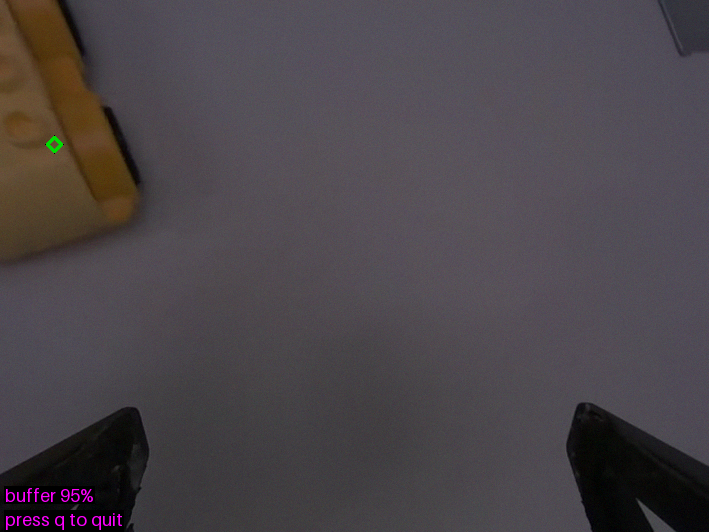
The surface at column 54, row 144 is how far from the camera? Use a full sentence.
The camera sees the surface at column 54, row 144 at a depth of 11.5 cm.

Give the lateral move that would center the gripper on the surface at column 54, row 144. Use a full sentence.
With respect to the gripper tips, the lateral displacement of the surface at column 54, row 144 is 8.2 cm left.

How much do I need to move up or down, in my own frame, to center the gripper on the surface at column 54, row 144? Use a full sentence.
According to the wrist camera, the surface at column 54, row 144 sits relative to the claw's center line at 5.3 cm up.

